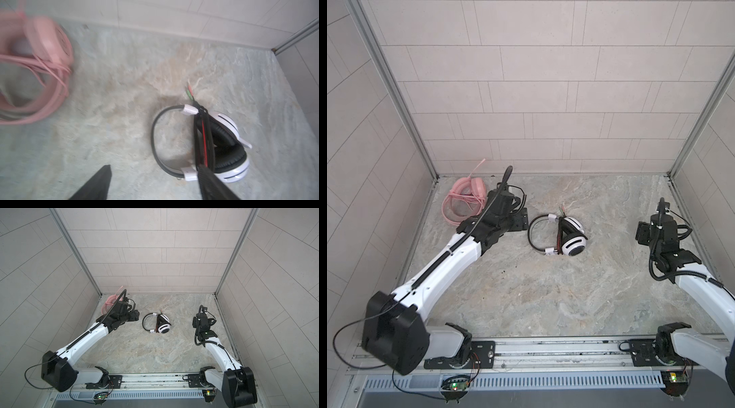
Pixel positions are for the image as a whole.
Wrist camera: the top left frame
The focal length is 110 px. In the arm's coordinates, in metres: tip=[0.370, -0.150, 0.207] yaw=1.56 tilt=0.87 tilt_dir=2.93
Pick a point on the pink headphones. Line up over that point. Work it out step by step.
Pink headphones: at (49, 43)
Spot straight below the gripper: (134, 160)
Offset right in the picture ≈ -0.187 m
Offset up in the picture ≈ 0.208 m
Picture right, in the arm's axes = (cos(yaw), sin(yaw)) = (cos(1.56), sin(1.56)) = (0.011, 1.000)
Picture up, in the arm's axes = (-sin(yaw), cos(yaw)) = (-1.000, 0.011)
Move = offset right × picture right + offset up × picture up = -0.187 × (0.011, 1.000) + 0.208 × (-1.000, 0.011) = (-0.210, -0.185) m
New position = tip + move = (0.370, -0.150) + (-0.210, -0.185) = (0.160, -0.335) m
Length of the move = √((-0.210)² + (-0.185)²) = 0.280 m
Already lined up (within 0.02 m)? 0.280 ≥ 0.02, so no
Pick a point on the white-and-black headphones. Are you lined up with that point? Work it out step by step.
White-and-black headphones: at (229, 124)
Spot straight below the gripper: (134, 160)
Offset right in the picture ≈ 0.208 m
Offset up in the picture ≈ 0.069 m
Picture right, in the arm's axes = (cos(yaw), sin(yaw)) = (cos(1.56), sin(1.56)) = (0.011, 1.000)
Picture up, in the arm's axes = (-sin(yaw), cos(yaw)) = (-1.000, 0.011)
Move = offset right × picture right + offset up × picture up = 0.208 × (0.011, 1.000) + 0.069 × (-1.000, 0.011) = (-0.067, 0.209) m
New position = tip + move = (0.370, -0.150) + (-0.067, 0.209) = (0.303, 0.059) m
Length of the move = √((-0.067)² + 0.209²) = 0.219 m
Lined up (within 0.02 m)? 0.219 ≥ 0.02, so no
